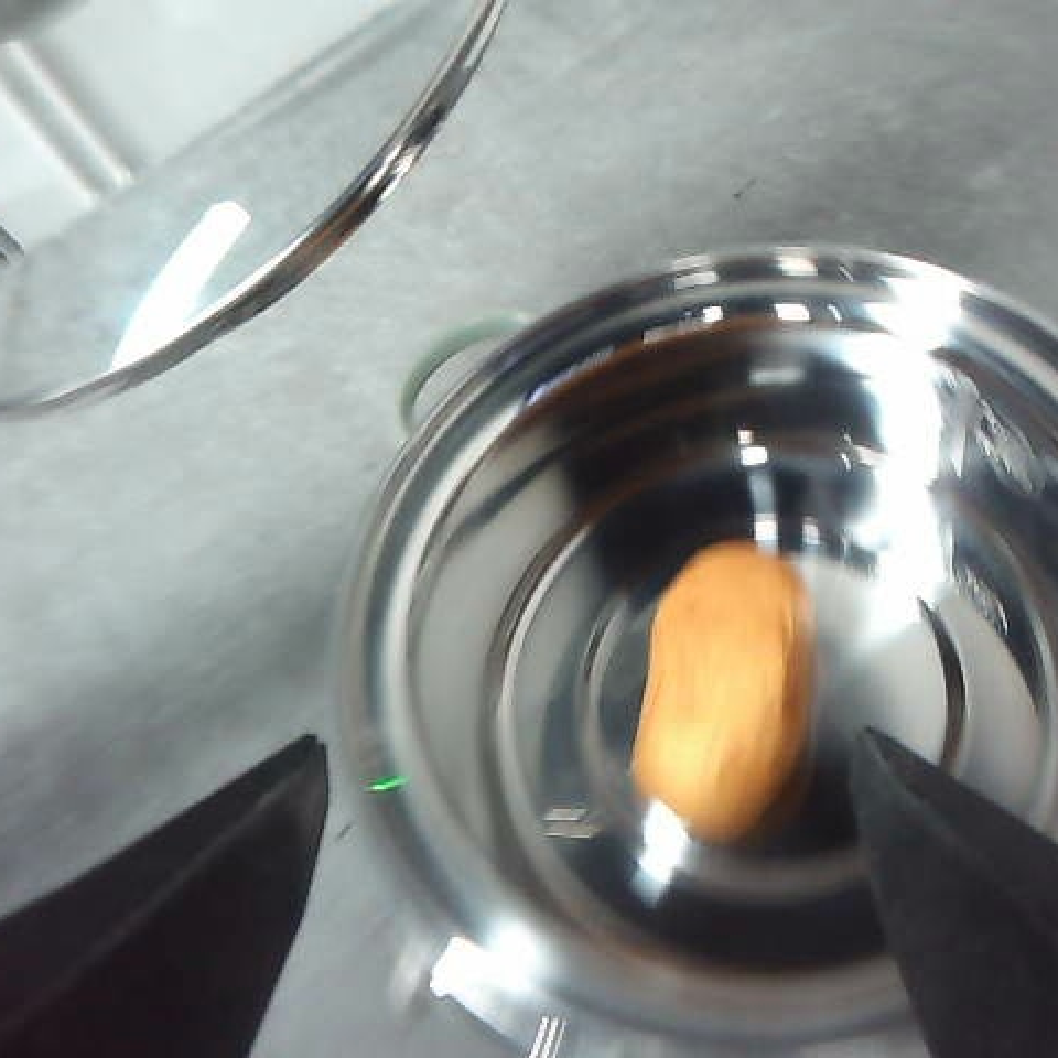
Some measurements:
How wide do my fingers need to spread to hold the potato? Measure in inches. Number only.
=> 1.9
What would the potato measure tip to tip? Measure in inches. Number only.
=> 3.6
From where this photo was taken, how far away is the potato? Measure in inches. Number only.
=> 11.6
